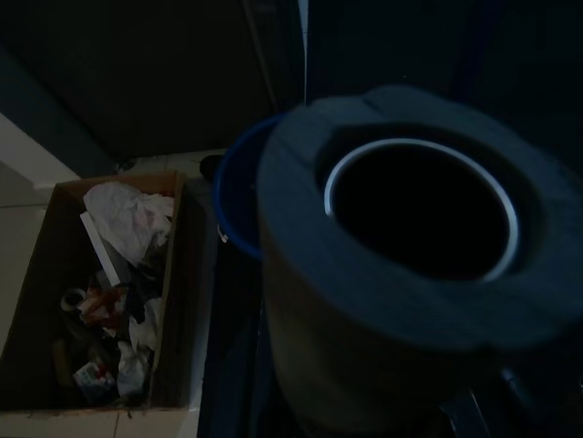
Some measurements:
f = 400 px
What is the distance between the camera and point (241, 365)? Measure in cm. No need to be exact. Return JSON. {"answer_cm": 7}
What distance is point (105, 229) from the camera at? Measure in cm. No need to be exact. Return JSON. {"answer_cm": 81}
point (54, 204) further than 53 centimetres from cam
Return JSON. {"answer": true}
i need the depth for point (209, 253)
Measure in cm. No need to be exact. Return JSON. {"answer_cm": 88}
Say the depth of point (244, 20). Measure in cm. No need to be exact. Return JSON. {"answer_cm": 66}
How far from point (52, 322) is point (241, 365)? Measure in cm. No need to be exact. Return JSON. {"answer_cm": 89}
